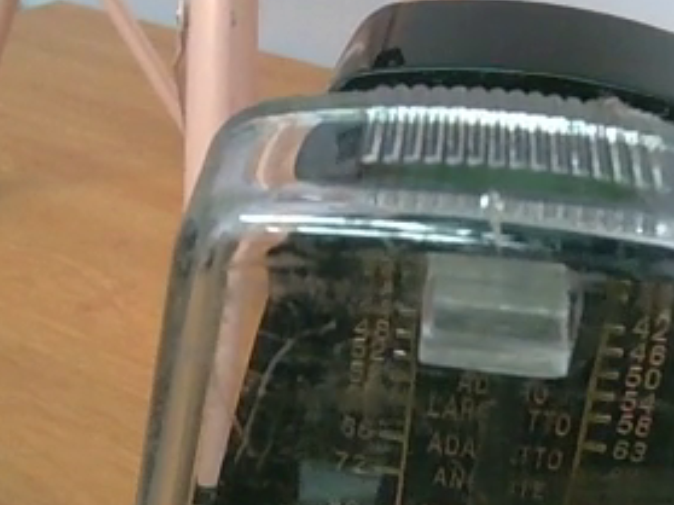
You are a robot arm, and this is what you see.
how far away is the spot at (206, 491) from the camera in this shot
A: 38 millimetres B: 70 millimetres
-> B
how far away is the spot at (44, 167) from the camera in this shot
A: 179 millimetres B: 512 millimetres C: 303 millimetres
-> B
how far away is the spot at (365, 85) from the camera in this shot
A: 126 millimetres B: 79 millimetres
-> B
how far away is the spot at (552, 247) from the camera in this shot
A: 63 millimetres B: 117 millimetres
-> A
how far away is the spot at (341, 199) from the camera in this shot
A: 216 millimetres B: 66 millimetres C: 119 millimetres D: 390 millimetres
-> B
